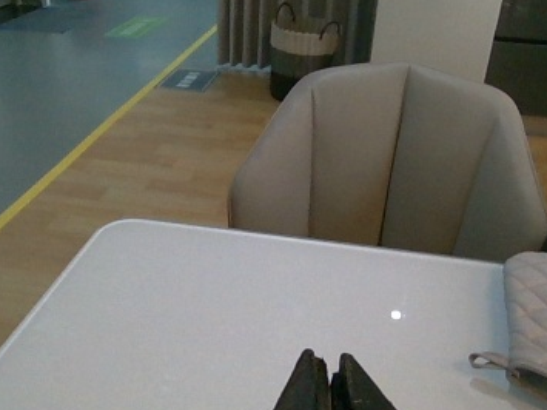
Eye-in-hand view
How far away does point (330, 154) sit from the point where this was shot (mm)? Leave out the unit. 904
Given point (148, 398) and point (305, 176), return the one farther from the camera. point (305, 176)
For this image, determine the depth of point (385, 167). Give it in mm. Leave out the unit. 909
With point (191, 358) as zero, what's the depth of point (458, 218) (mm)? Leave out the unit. 295
